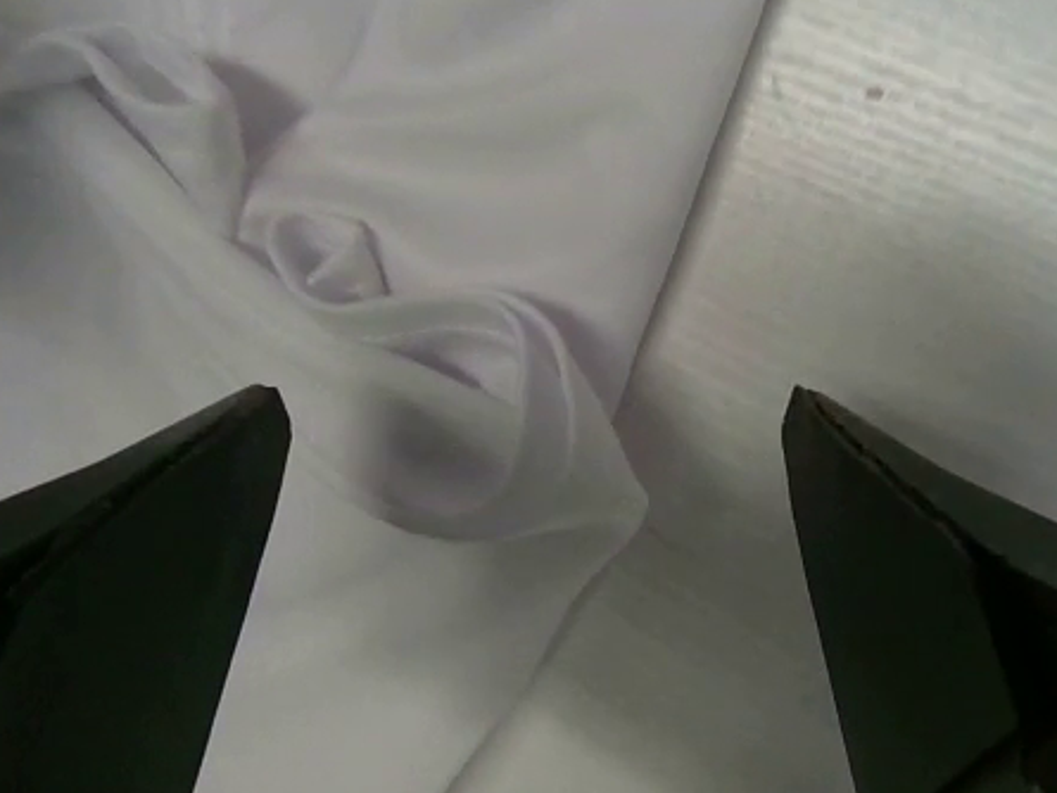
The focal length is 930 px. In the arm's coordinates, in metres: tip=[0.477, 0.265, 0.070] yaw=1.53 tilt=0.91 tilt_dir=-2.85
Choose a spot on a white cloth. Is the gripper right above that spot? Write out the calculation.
White cloth: pixel (352, 131)
Going straight down, the gripper lands at: (647, 371)
Offset right in the image ≈ -0.070 m
Offset up in the image ≈ 0.053 m
Image right, in the arm's axes = (cos(yaw), sin(yaw)) = (cos(1.53), sin(1.53)) = (0.041, 0.999)
Image up, in the arm's axes = (-sin(yaw), cos(yaw)) = (-0.999, 0.041)
Move = offset right × image right + offset up × image up = -0.070 × (0.041, 0.999) + 0.053 × (-0.999, 0.041) = (-0.056, -0.068) m
New position = tip + move = (0.477, 0.265) + (-0.056, -0.068) = (0.421, 0.197) m
Distance to move = √((-0.056)² + (-0.068)²) = 0.088 m
Lined up (within 0.02 m)? 0.088 ≥ 0.02, so no
